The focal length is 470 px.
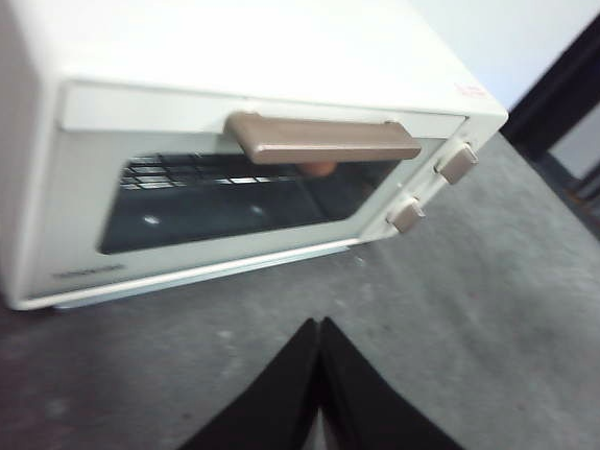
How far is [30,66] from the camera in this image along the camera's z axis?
0.182 meters

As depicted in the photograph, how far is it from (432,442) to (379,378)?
0.019 meters

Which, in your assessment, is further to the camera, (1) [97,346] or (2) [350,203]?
(2) [350,203]

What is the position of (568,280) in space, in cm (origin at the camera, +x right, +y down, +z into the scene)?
(41.3, 8.5, 71.8)

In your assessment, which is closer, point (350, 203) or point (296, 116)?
point (296, 116)

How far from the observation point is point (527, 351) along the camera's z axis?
554mm

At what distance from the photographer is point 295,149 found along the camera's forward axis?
0.237 meters

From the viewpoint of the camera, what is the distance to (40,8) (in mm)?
190

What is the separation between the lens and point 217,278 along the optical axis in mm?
407

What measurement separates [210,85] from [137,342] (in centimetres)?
20.6

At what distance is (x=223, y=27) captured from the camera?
0.251 m

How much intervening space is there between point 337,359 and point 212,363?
282 millimetres

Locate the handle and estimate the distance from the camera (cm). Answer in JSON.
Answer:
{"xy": [322, 139], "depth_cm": 25.4}

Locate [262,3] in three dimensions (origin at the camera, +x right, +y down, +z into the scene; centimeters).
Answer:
(-2.3, -13.7, 29.3)

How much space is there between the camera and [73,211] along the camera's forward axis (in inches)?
9.55

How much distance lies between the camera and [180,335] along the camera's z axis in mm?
359

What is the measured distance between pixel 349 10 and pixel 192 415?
0.315 meters

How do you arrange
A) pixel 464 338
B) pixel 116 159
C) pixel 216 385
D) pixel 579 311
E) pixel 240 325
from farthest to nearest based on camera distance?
1. pixel 579 311
2. pixel 464 338
3. pixel 240 325
4. pixel 216 385
5. pixel 116 159
